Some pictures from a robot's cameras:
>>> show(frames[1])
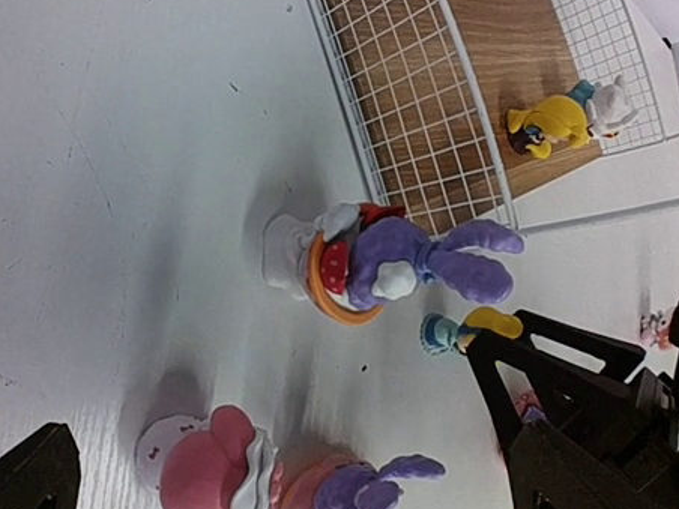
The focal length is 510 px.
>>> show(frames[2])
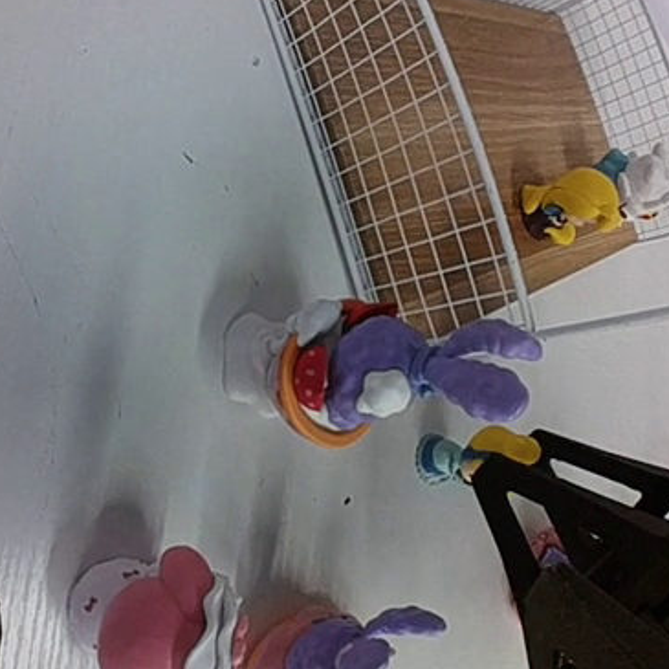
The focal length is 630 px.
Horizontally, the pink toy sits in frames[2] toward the left.
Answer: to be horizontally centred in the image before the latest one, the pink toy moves right.
